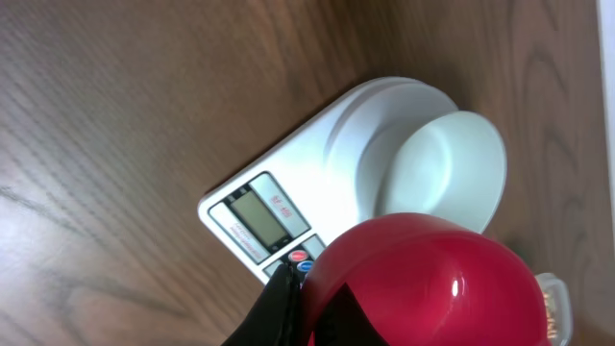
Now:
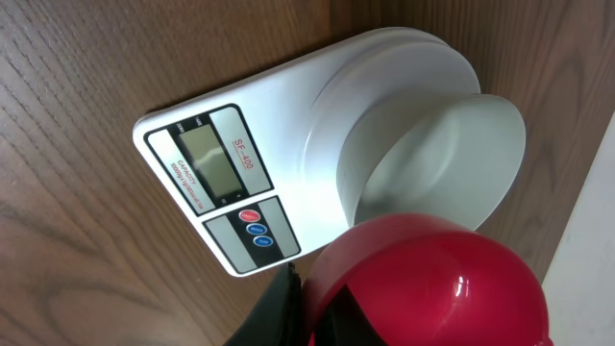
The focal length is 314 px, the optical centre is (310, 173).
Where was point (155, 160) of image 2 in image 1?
[217, 228]
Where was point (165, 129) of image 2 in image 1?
[221, 202]
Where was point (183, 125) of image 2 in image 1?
[233, 196]
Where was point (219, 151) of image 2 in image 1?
[262, 209]
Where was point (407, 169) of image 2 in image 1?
[416, 184]
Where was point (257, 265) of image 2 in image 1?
hidden
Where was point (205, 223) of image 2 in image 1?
[264, 270]
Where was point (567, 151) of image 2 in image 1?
[572, 128]
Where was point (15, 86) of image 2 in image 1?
[120, 199]
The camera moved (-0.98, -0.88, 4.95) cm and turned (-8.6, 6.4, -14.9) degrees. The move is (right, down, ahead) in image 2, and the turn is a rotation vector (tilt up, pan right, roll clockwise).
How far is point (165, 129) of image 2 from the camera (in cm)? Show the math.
Same point in image 1: (221, 202)
Lens distortion: small
With the camera's turn undone = (221, 202) rotated by (8.6, -6.4, 14.9) degrees = (183, 126)
Shift in x = 183 − 165 = 18 px
Pixels from centre = 183 − 310 = -127 px
Depth = (focal length × move right − pixels from centre × move ahead) ÷ shift = (314 × (-0.98) − (-127) × 4.95) ÷ 18 = (-307.72 − (-628.65)) ÷ 18 = 320.93 ÷ 18 = 17.8 cm
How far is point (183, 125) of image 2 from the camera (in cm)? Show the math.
Same point in image 1: (233, 196)
Lens distortion: small
With the camera's turn undone = (233, 196) rotated by (8.6, -6.4, 14.9) degrees = (197, 123)
Shift in x = 197 − 183 = 14 px
Pixels from centre = 197 − 310 = -113 px
Depth = (focal length × move right − pixels from centre × move ahead) ÷ shift = (314 × (-0.98) − (-113) × 4.95) ÷ 14 = (-307.72 − (-559.35)) ÷ 14 = 251.63 ÷ 14 = 18.0 cm
